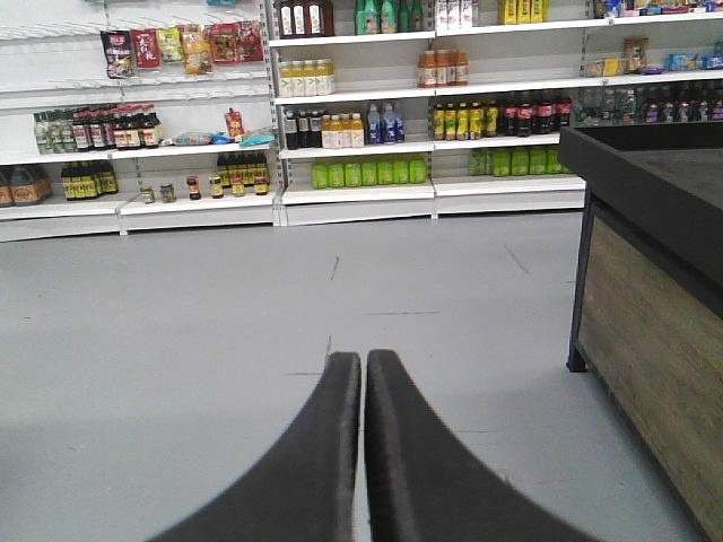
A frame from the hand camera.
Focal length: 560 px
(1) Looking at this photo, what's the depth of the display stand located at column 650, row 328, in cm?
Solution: I'd say 122.5 centimetres.
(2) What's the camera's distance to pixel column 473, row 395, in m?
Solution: Somewhere near 1.654 metres.
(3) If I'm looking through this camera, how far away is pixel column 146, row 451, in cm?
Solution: Around 151.8 centimetres.
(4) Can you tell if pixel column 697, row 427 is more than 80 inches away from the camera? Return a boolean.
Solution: false
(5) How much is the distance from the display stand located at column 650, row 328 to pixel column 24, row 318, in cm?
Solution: Estimated: 226.1 centimetres.
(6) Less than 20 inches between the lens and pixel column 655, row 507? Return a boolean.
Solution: false
